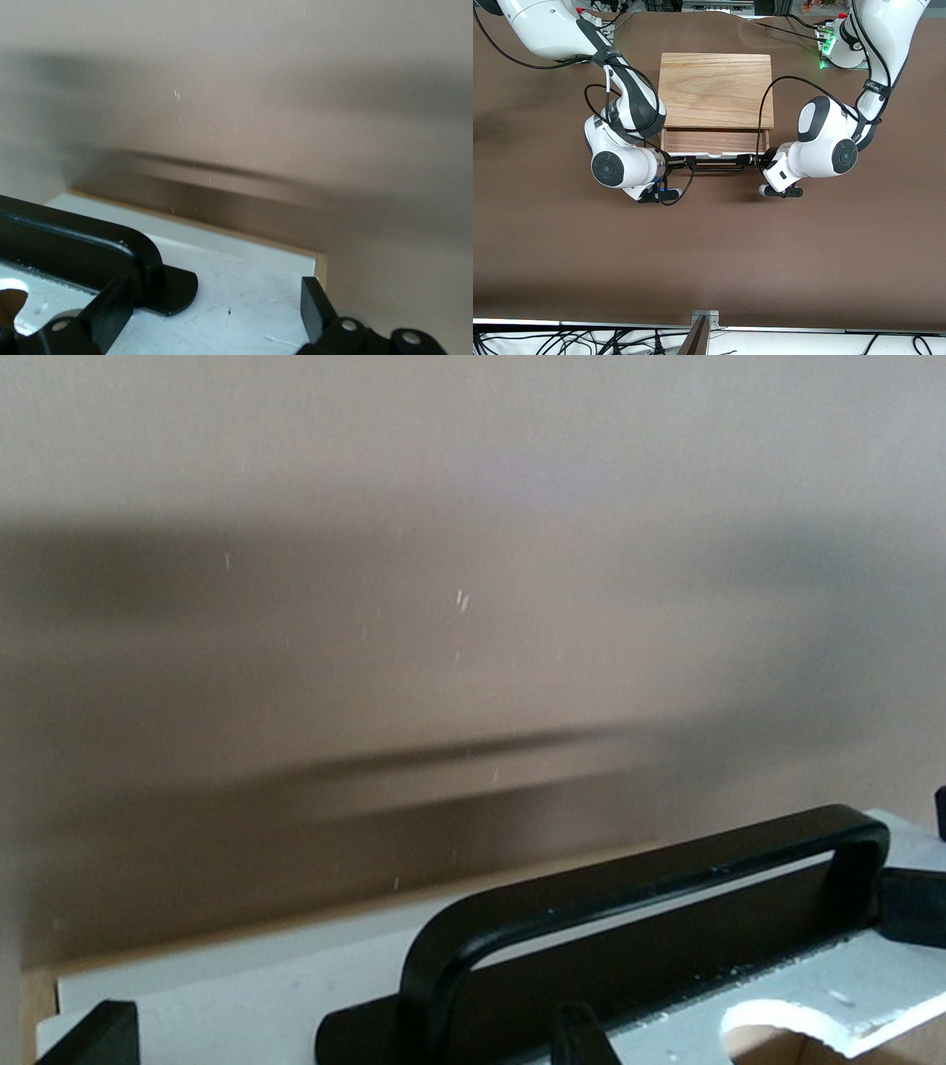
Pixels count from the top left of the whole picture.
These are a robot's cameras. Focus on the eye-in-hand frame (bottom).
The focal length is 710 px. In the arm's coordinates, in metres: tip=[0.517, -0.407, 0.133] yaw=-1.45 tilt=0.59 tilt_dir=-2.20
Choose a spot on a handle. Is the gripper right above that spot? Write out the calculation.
Handle: at (640, 884)
Going straight down, the gripper lands at: (203, 763)
Offset right in the picture ≈ 0.083 m
Offset up in the picture ≈ 0.011 m, ignoring height (the point only appears below the landing spot because of the viewpoint)
Picture right, in the arm's axes = (cos(yaw), sin(yaw)) = (cos(-1.45), sin(-1.45)) = (0.121, -0.993)
Picture up, in the arm's axes = (-sin(yaw), cos(yaw)) = (0.993, 0.121)
Move = offset right × picture right + offset up × picture up = 0.083 × (0.121, -0.993) + 0.011 × (0.993, 0.121) = (0.021, -0.081) m
Goal = tip + move = (0.517, -0.407) + (0.021, -0.081) = (0.538, -0.488) m
Distance to move = √(0.021² + (-0.081)²) = 0.084 m
Lined up (within 0.02 m)? 0.084 ≥ 0.02, so no
